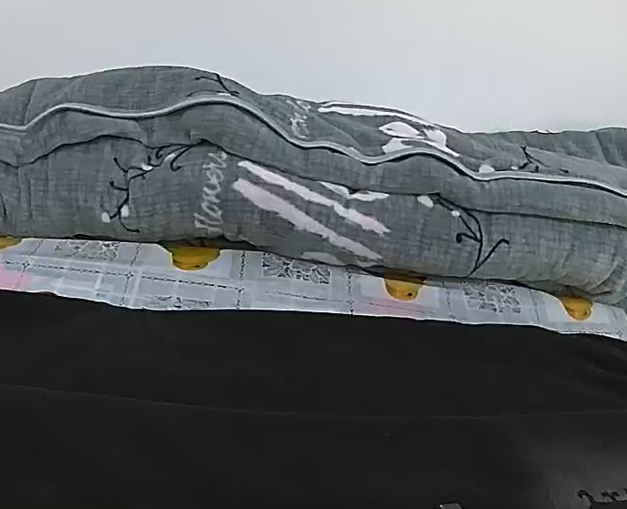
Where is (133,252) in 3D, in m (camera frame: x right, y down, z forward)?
(-0.205, -0.004, 0.624)

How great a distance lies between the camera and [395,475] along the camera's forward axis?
0.341 m

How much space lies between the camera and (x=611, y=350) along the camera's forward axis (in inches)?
23.00

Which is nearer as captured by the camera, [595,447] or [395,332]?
[595,447]

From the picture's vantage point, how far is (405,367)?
0.505 metres

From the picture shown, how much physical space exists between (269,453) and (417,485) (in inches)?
3.93

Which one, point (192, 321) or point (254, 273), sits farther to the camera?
point (254, 273)

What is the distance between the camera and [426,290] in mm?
655

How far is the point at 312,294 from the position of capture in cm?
61.6

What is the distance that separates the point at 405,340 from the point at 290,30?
22.01 inches

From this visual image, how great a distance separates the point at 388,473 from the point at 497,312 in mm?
363

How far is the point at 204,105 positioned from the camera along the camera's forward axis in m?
0.652

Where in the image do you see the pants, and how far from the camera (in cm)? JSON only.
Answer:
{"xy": [194, 436], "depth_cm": 35.1}

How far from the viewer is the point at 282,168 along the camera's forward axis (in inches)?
25.19

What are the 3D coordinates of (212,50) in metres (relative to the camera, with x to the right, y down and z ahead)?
(-0.149, -0.338, 0.871)

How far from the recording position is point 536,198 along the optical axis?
63.7cm

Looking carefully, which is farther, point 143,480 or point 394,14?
point 394,14

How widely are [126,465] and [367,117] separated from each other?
57.8cm
